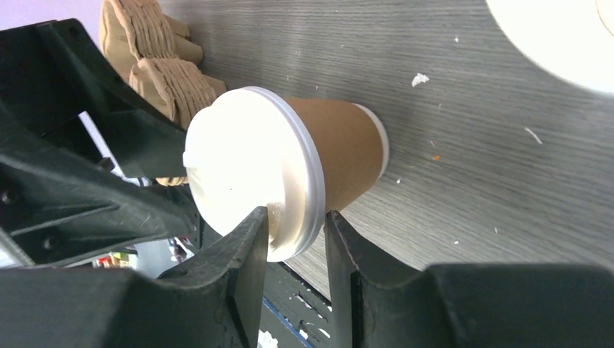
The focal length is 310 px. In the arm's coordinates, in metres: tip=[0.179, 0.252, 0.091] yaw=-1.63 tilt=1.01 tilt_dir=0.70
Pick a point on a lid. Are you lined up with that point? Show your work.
Lid: at (250, 166)
Going straight down, the gripper lands at: (352, 199)
Gap right in the image ≈ -0.015 m
Gap up in the image ≈ 0.024 m
Image right, in the arm's axes = (cos(yaw), sin(yaw)) = (cos(-1.63), sin(-1.63)) = (-0.059, -0.998)
Image up, in the arm's axes = (-sin(yaw), cos(yaw)) = (0.998, -0.059)
Move = gap right × image right + gap up × image up = -0.015 × (-0.059, -0.998) + 0.024 × (0.998, -0.059) = (0.025, 0.014) m
New position = tip + move = (0.179, 0.252) + (0.025, 0.014) = (0.204, 0.266) m
Distance to move = √(0.025² + 0.014²) = 0.029 m
Lined up (within 0.02 m)? 0.029 ≥ 0.02, so no
